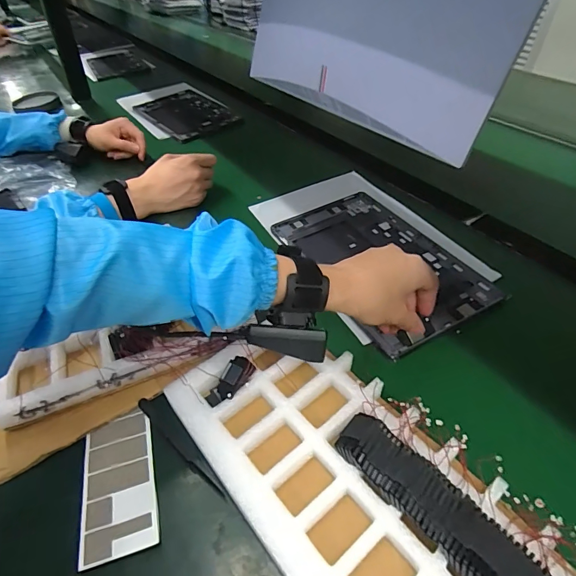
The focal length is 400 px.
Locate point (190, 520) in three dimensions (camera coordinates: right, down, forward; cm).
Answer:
(-7.7, 17.6, 31.1)

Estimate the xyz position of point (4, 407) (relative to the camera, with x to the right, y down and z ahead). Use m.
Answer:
(-0.254, 0.106, 0.337)

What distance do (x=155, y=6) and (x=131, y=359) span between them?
2007 mm

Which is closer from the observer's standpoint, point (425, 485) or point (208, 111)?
point (425, 485)

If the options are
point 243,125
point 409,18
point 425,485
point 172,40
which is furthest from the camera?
point 172,40

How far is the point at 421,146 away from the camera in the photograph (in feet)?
1.783

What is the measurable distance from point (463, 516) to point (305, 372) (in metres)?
0.165

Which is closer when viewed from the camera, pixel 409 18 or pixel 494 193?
pixel 409 18

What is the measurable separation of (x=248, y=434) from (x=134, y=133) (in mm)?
587

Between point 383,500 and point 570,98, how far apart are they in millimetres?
928

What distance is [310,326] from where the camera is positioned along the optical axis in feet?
1.168

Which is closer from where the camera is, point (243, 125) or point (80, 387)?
point (80, 387)

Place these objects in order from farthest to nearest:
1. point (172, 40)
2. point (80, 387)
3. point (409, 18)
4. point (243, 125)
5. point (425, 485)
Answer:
point (172, 40)
point (243, 125)
point (409, 18)
point (80, 387)
point (425, 485)

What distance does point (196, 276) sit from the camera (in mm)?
288

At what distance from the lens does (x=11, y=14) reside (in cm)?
192.5

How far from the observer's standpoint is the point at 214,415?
342mm

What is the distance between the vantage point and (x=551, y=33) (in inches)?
73.74

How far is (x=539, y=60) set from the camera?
200.0 cm

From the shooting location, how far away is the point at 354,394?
1.163 feet

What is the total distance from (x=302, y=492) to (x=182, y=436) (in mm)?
106

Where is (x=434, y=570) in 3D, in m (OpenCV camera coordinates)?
(0.089, 0.176, 0.276)

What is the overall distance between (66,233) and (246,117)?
0.666 m

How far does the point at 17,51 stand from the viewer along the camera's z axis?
128.7 centimetres
